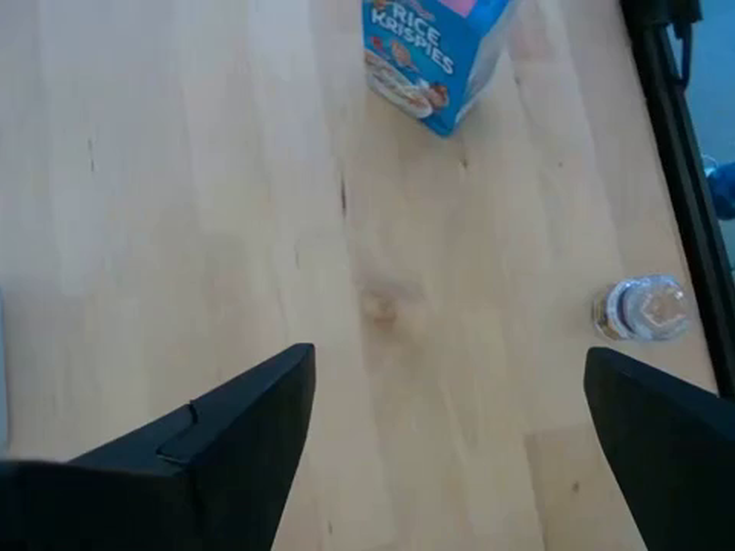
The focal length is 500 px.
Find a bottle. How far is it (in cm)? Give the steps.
Location: (640, 308)
Endpoints: (640, 277), (640, 340)
Size in pixels = 340 − 277 = 63 px
True size ≈ 3.8 cm
Depth = focal length × true size ÷ size in pixels = 500 × 3.8 ÷ 63 = 30.2 cm
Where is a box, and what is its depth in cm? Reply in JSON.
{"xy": [434, 39], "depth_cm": 25.8}
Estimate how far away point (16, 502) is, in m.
0.036
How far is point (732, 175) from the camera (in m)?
1.126
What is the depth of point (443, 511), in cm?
31.5
